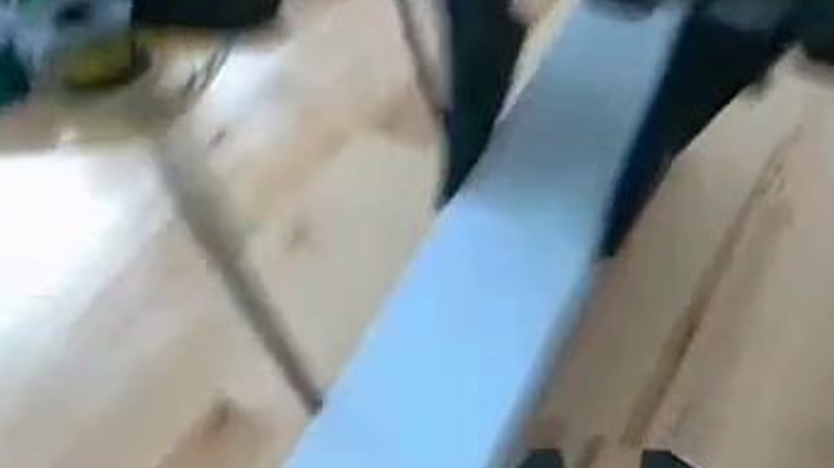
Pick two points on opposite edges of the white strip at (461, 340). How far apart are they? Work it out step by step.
True span ≈ 5.1 cm
Edges: (391, 296), (539, 389)
Apparent span = √((539 − 391)² + (389 − 296)²) = 175 px
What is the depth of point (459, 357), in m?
0.214
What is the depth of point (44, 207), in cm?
41.5
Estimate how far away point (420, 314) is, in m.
0.222
